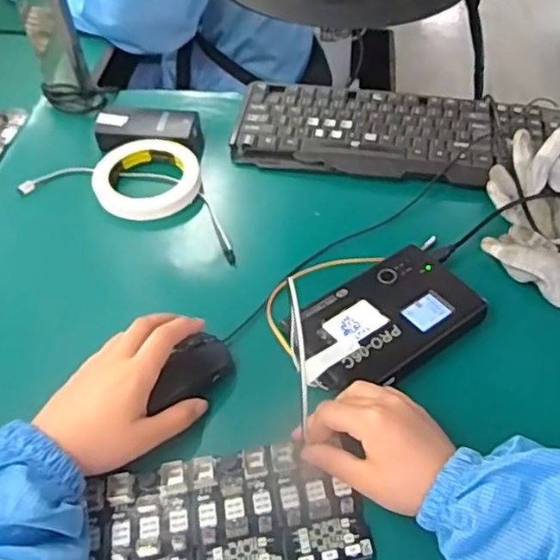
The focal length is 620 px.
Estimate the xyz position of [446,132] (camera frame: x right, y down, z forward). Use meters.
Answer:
(0.191, -0.165, 0.694)

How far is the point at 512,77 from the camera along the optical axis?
2.15m

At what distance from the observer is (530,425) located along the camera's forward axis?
1.849 ft

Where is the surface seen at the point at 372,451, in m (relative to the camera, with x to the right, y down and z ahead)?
(0.062, 0.114, 0.399)

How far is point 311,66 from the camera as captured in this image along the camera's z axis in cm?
125.7

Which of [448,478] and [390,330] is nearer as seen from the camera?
[448,478]

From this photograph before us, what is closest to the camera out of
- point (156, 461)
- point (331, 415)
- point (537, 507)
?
point (537, 507)

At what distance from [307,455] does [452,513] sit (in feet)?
0.36

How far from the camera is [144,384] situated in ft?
1.48

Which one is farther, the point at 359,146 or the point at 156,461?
the point at 359,146

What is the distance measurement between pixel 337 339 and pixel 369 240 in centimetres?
15.5

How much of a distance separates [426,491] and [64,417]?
0.25 m

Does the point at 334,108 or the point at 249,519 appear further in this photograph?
the point at 334,108

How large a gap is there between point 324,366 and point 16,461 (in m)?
0.22

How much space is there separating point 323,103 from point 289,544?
508 millimetres

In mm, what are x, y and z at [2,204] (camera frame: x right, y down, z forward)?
(-274, -73, 686)

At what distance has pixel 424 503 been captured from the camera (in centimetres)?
37.8

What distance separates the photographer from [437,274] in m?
0.55

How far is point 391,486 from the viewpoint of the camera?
0.39 metres

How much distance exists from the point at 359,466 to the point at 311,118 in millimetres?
442

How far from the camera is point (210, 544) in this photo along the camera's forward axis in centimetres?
41.6

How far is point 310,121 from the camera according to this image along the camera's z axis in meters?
0.72

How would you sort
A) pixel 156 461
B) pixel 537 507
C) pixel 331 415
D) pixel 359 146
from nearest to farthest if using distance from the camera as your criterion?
pixel 537 507 → pixel 331 415 → pixel 156 461 → pixel 359 146
